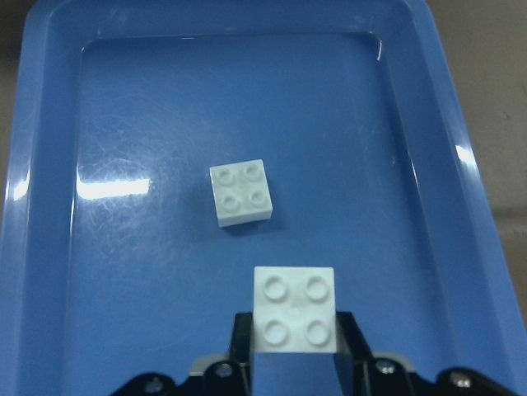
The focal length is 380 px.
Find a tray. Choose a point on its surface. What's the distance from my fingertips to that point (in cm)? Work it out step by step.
Where the fingertips would meet: at (293, 336), depth ≈ 16.0 cm
Tray: at (125, 282), depth ≈ 21.8 cm
Ahead = object depth - fingertip depth = 21.8 - 16.0 = 5.8 cm
Right of the fingertips ≈ -9.1 cm
Down from the fingertips ≈ -1.0 cm
Straight-line distance = √(ahead² + right² + down²) = √(5.8² + (-9.1)² + (-1.0)²) = 10.8 cm
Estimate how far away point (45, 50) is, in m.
0.229
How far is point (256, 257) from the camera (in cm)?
22.7
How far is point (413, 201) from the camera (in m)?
0.247
